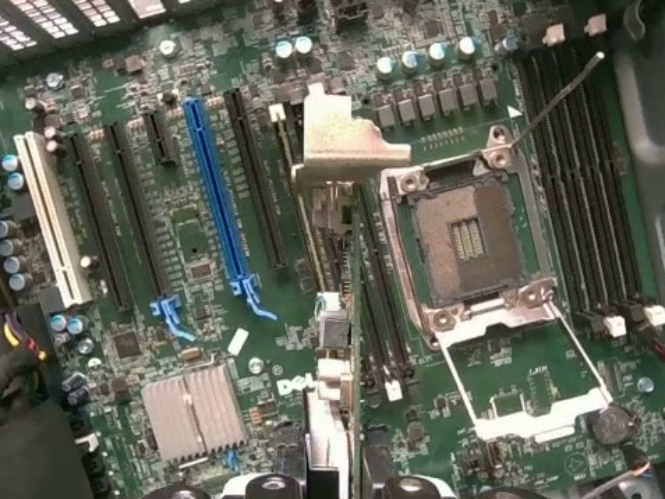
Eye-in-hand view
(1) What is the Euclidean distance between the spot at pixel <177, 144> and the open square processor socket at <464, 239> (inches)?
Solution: 6.0 in
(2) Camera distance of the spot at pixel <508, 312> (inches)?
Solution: 10.9 in
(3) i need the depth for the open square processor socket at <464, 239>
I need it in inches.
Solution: 11.2 in
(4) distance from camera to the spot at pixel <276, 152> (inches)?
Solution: 10.9 in
